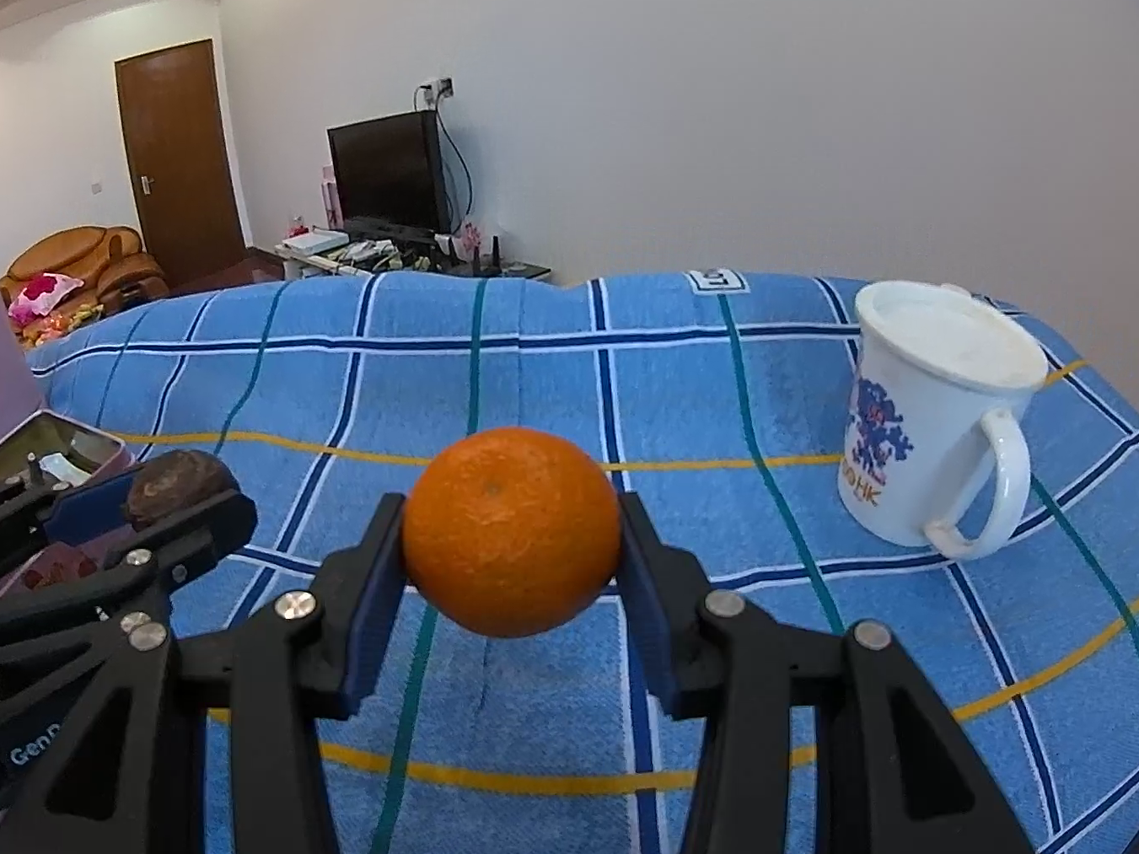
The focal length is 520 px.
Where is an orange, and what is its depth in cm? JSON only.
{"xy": [510, 519], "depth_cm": 9.3}
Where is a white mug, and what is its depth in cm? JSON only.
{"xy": [945, 378], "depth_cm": 13.5}
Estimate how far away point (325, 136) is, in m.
2.40
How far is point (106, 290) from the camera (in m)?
2.65
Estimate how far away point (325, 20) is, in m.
2.00
